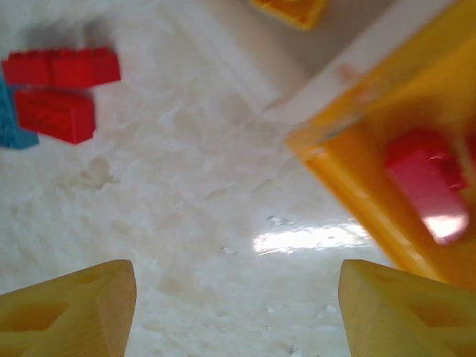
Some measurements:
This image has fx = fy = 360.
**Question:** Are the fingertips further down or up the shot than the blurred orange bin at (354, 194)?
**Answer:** Down.

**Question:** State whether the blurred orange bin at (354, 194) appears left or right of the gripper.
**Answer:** Right.

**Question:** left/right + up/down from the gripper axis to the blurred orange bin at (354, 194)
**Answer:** 5.5 centimeters to the right and 2.2 centimeters down.

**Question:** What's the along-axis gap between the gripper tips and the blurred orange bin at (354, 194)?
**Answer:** ~7.1 centimeters.

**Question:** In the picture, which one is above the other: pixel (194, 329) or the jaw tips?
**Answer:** The jaw tips.

